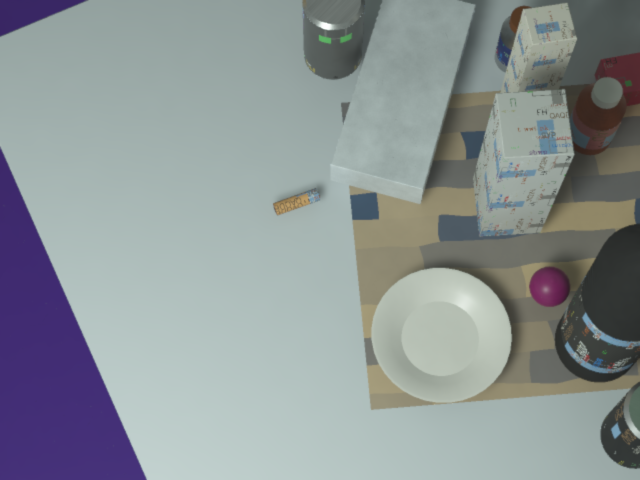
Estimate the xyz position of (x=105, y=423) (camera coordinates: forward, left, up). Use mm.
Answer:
(2253, 365, -312)

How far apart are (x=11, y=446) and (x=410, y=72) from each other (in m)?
1.14

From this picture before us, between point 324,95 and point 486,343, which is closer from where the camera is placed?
point 486,343

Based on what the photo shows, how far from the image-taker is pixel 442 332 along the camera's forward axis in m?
1.39

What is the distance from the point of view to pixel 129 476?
7.287 ft

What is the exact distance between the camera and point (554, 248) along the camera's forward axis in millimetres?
1426

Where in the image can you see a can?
(333, 36)

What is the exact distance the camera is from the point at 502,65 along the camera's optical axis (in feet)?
4.89

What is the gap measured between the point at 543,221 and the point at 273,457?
375 millimetres

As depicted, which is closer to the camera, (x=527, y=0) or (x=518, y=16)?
(x=518, y=16)

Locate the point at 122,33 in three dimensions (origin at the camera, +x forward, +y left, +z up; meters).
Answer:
(1.518, 0.226, 0.237)

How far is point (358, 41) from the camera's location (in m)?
1.44

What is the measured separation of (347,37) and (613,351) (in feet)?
1.42

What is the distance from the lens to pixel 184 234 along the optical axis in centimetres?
143.3

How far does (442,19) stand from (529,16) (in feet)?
0.65

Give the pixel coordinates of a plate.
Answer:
(441, 335)

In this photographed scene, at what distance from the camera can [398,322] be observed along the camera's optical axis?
139.0 cm

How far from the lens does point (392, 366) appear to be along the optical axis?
136.5cm
